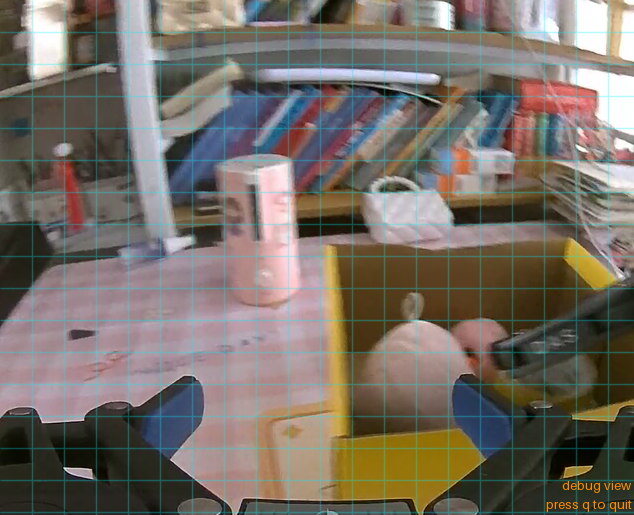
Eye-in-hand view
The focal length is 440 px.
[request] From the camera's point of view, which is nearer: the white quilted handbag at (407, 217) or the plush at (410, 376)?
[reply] That's the plush.
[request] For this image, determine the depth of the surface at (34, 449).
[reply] Close to 6.7 centimeters.
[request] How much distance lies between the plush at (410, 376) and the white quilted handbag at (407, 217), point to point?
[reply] It comes to 40.9 centimeters.
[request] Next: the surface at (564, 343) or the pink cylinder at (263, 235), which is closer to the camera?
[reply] The closer one is the surface at (564, 343).
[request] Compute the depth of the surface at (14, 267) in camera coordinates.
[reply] Maybe 54.7 centimeters.
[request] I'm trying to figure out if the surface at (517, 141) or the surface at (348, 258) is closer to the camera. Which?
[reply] I'd say the surface at (348, 258).
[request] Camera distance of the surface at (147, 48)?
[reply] Looks like 54.2 centimeters.
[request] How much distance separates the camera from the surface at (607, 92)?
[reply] Close to 89.4 centimeters.
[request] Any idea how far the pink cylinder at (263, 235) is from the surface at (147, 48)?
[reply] Approximately 33.9 centimeters.
